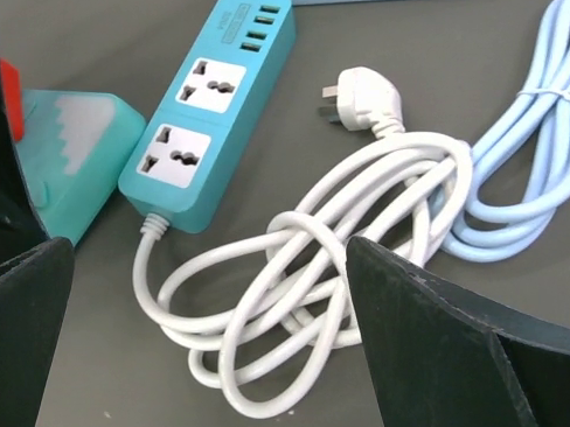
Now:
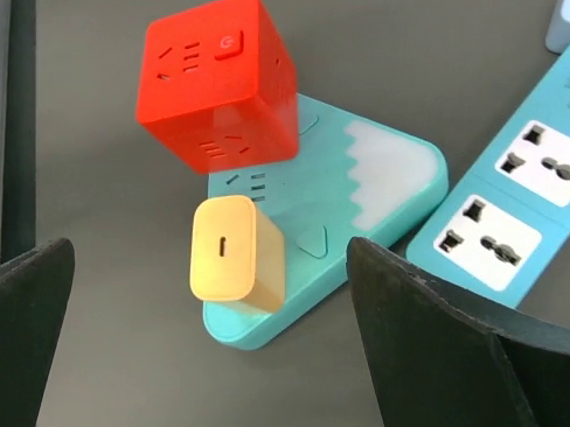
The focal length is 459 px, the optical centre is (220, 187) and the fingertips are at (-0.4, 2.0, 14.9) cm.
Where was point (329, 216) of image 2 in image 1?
[48, 173]
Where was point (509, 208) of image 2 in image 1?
[188, 125]
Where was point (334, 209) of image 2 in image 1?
[50, 166]
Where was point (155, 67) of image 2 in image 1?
out of view
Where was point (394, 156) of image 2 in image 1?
[86, 113]
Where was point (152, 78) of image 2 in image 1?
out of view
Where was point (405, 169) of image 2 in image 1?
[94, 120]
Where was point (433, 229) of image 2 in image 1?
[136, 158]
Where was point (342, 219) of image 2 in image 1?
[56, 172]
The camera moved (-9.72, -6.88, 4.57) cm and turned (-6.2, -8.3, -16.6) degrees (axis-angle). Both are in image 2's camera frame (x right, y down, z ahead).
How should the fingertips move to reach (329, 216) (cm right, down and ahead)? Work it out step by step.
Same point in image 1: (48, 173)
Lens distortion: small
Corrected for the turn = (48, 173) rotated by (6.2, 8.3, 16.6) degrees = (135, 87)
Parallax in x = 135 - 329 = -194 px
Pixels from centre = 135 - 220 = -85 px
Depth = (focal length * move right - pixels from centre * move ahead) / parallax = (459 * (-9.72) - (-85) * 4.57) / (-194) = (-4461.48 - (-388.45)) / (-194) = -4073.03 / (-194) = 21.0 cm
Right of the camera = (x - centre x) * depth / focal length = (329 - 220) * 21.0 / 459 = 5.0 cm
Down from the camera = (y - centre y) * depth / focal length = (216 - 187) * 21.0 / 459 = 1.3 cm
From the fingertips = (right, down, depth) - fingertips = (5.0, 1.3, 21.0) - (-0.4, 2.0, 14.9) = (5.4, -0.7, 6.1) cm
Between the fingers? no
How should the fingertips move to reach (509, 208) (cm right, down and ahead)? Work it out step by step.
Same point in image 1: (188, 125)
Lens distortion: small
Corrected for the turn = (188, 125) rotated by (6.2, 8.3, 16.6) degrees = (281, 77)
Parallax in x = 281 - 509 = -228 px
Pixels from centre = 281 - 220 = 61 px
Depth = (focal length * move right - pixels from centre * move ahead) / parallax = (459 * (-9.72) - 61 * 4.57) / (-228) = (-4461.48 - 278.77) / (-228) = -4740.25 / (-228) = 20.8 cm
Right of the camera: about 13.3 cm
Down from the camera: about 1.0 cm
From the fingertips = (right, down, depth) - fingertips = (13.3, 1.0, 20.8) - (-0.4, 2.0, 14.9) = (13.7, -1.0, 5.9) cm
Between the fingers? no
